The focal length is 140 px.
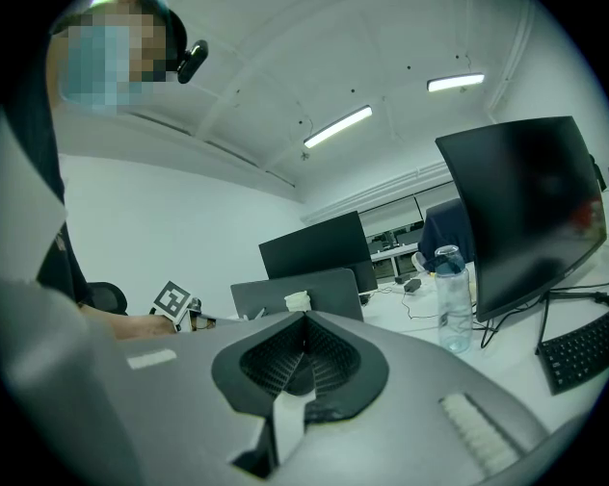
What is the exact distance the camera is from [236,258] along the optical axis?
190.1 cm

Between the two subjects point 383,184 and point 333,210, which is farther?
point 333,210

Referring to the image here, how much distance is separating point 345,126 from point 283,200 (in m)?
1.932

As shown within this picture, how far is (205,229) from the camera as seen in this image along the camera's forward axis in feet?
5.444

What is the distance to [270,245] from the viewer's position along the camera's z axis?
2.720 feet

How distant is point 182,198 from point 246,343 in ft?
7.104

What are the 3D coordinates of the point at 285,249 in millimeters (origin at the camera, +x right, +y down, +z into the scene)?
(-101, 36, 778)

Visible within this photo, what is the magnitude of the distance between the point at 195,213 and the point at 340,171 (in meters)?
2.899

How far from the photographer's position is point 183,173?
1.552 metres

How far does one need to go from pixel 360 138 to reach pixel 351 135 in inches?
9.54

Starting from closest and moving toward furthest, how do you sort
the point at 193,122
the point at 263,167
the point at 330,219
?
the point at 330,219, the point at 193,122, the point at 263,167

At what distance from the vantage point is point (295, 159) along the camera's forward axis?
2.969 metres

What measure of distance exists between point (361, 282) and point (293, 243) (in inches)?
15.04

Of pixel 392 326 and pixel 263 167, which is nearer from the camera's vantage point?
pixel 392 326

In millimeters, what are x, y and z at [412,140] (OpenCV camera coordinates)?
(2073, -1944, 2040)

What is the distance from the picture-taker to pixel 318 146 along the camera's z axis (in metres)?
2.685

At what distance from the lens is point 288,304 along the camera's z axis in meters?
0.491

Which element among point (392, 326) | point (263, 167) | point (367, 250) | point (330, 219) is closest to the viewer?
point (392, 326)

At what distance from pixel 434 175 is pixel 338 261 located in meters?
2.796

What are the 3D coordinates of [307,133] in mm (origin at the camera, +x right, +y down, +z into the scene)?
(55, -1902, 2162)

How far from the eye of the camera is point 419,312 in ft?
1.445

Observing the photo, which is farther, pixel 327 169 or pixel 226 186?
pixel 327 169

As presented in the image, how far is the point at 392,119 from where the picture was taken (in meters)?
1.936
